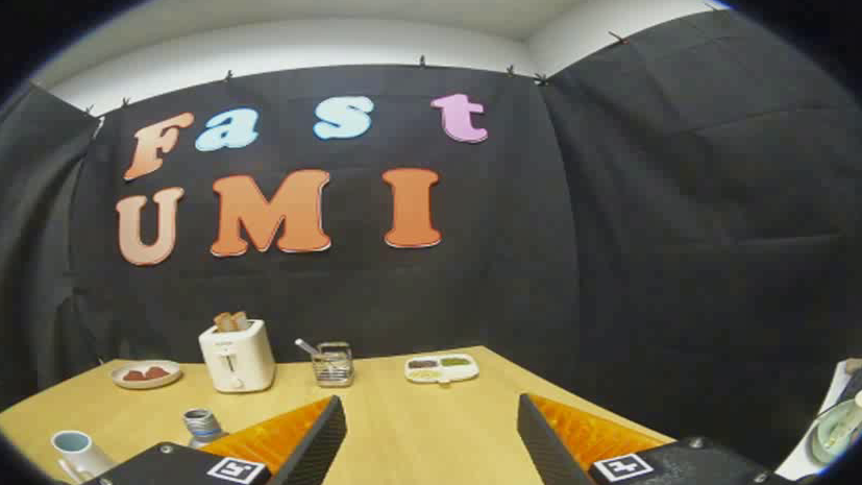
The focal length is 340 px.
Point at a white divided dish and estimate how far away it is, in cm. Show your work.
Location: (443, 368)
Edges: (403, 371), (478, 366)
Apparent span = sqrt((478 - 403)**2 + (371 - 366)**2) = 75 px
Real span ~ 16.9 cm
Depth = focal length * real span / apparent span = 340 * 16.9 / 75 = 76.6 cm
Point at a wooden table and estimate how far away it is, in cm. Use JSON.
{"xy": [413, 479], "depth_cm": 33.9}
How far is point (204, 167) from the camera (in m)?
0.838
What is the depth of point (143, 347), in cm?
79.9
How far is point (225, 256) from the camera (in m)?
0.854
